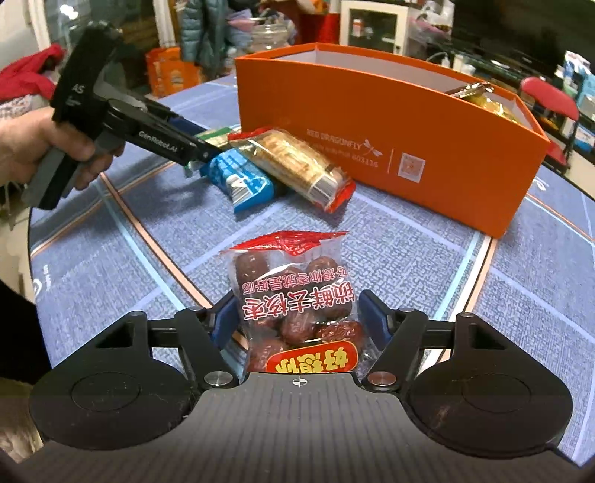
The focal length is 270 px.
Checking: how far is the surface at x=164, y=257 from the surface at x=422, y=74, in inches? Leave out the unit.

13.7

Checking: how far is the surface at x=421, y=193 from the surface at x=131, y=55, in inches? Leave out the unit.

110.3

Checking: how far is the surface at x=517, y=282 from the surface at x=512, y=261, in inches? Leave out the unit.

0.9

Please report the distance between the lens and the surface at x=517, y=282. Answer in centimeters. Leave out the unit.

17.3

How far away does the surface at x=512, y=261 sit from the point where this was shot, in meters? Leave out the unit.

0.189

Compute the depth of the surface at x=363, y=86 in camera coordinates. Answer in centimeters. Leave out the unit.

18.5

